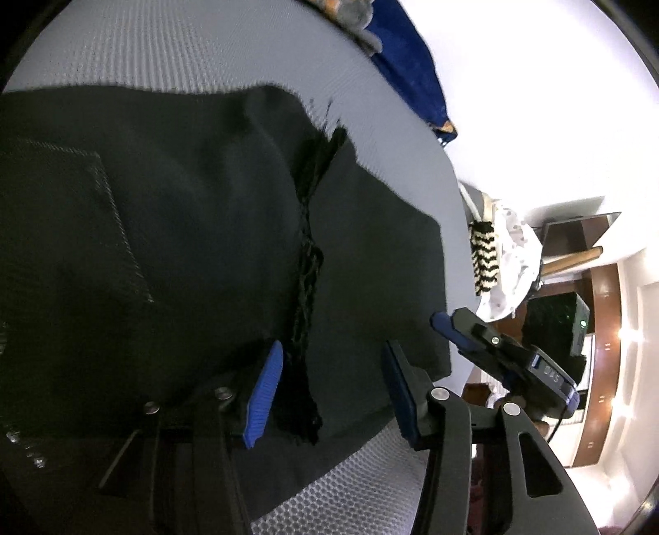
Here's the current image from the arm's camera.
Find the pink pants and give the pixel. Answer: Pink pants not found
Estimate the camera's range to the black pants at column 164, row 226. Report lengths in cm. Answer: 9.7
distance from pixel column 167, row 194 to pixel column 177, row 116 in cm? Answer: 5.3
